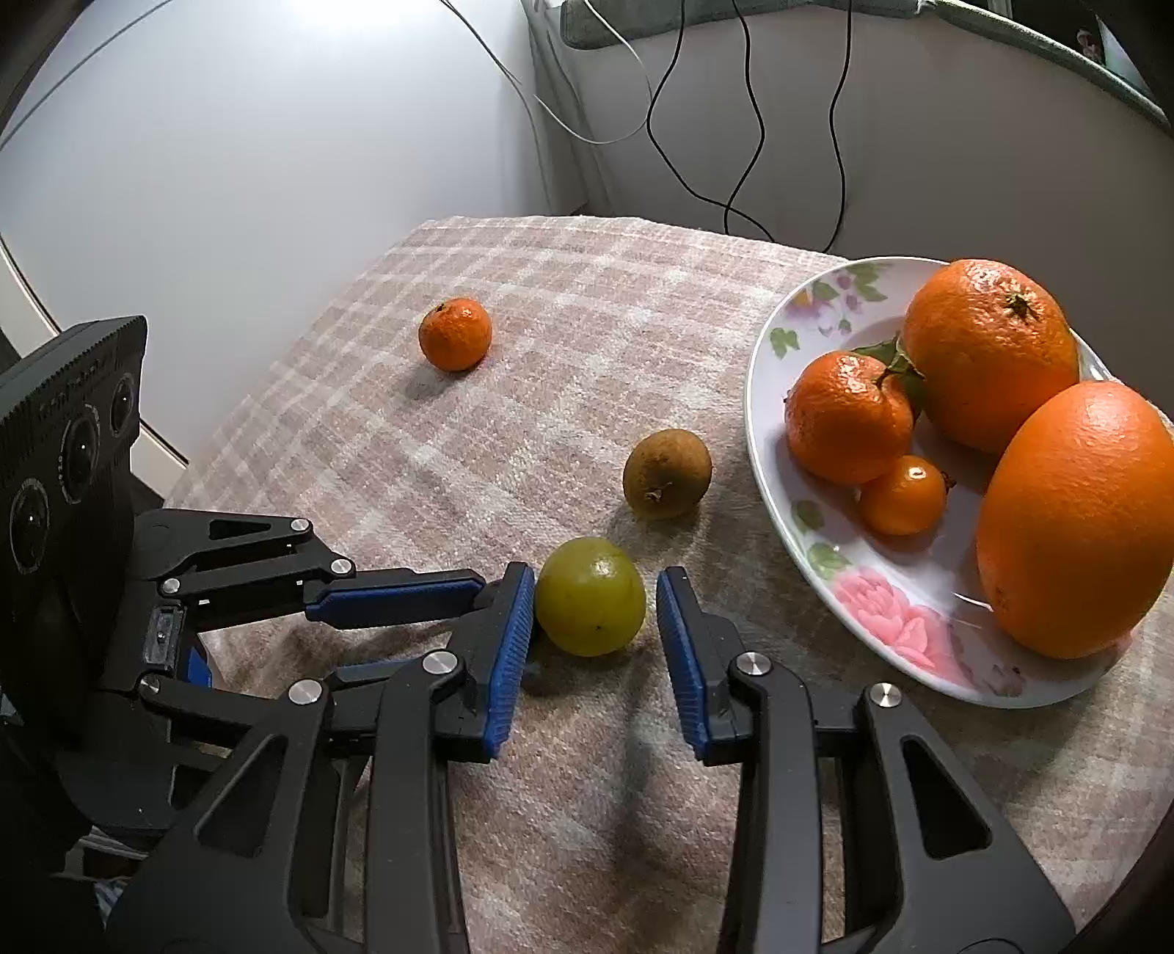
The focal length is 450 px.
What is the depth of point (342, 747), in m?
0.061
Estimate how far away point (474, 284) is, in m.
0.281
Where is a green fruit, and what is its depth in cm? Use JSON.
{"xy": [588, 597], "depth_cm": 11.6}
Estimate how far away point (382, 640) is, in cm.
14.7
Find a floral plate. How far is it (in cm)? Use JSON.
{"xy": [910, 601], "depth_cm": 9.4}
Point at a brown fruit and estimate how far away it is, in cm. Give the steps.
Pixel: (670, 468)
Edges: (622, 479), (712, 468)
Span in pixels = √((712 - 622)² + (479 - 468)²) = 91 px
Actual span ≈ 2.8 cm
Distance = focal length × actual span / span in pixels = 450 × 2.8 / 91 = 13.8 cm
